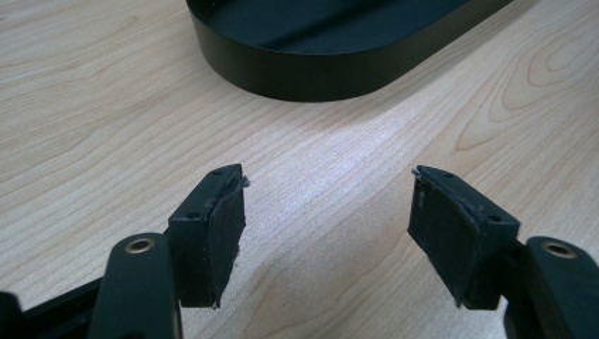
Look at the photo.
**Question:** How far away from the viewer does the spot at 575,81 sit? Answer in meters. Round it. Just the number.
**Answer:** 0.18

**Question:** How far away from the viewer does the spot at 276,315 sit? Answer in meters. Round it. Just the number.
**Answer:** 0.11

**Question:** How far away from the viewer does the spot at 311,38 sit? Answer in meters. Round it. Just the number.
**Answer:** 0.20

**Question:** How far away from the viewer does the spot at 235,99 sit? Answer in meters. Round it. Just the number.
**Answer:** 0.17

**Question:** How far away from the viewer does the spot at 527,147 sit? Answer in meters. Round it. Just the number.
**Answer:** 0.15

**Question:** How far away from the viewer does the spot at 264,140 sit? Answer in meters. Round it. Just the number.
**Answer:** 0.16

